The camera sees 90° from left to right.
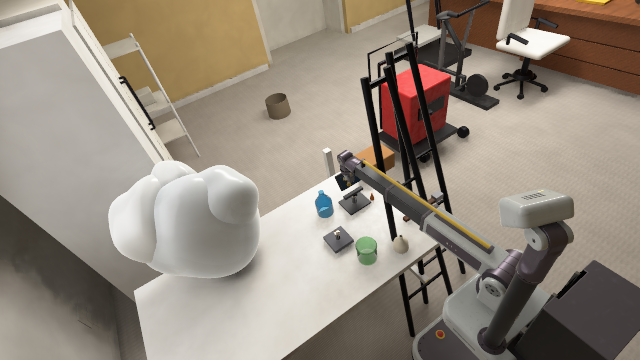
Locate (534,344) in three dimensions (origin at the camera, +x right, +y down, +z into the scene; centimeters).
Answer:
(65.8, 50.5, 98.5)

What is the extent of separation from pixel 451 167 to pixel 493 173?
0.353 m

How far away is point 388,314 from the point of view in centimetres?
214.7

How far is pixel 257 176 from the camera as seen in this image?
11.076 ft

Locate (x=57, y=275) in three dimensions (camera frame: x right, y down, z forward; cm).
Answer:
(-168.7, 61.4, 206.2)

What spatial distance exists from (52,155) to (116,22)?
3.252 metres

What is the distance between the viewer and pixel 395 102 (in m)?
1.413

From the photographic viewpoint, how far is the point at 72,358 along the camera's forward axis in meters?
1.760

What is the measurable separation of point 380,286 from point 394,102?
2.807ft

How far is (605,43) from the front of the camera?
10.642 feet

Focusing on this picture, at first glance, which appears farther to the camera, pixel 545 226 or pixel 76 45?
pixel 76 45

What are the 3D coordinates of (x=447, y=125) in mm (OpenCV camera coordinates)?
(1243, -531, 3129)

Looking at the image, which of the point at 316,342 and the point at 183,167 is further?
the point at 316,342

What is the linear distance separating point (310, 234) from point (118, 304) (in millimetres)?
1844

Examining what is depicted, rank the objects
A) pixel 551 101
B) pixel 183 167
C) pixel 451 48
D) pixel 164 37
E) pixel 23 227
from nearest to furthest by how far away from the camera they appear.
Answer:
pixel 183 167 < pixel 23 227 < pixel 551 101 < pixel 164 37 < pixel 451 48

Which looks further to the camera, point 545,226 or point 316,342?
point 316,342

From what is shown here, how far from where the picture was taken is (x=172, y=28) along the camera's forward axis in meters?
4.258

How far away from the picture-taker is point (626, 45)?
3.114 meters

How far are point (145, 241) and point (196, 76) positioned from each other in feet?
13.106

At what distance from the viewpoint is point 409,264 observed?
5.168 ft

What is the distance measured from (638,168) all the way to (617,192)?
1.230ft

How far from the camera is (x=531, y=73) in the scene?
11.701 ft

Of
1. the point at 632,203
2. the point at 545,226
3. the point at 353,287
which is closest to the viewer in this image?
the point at 545,226
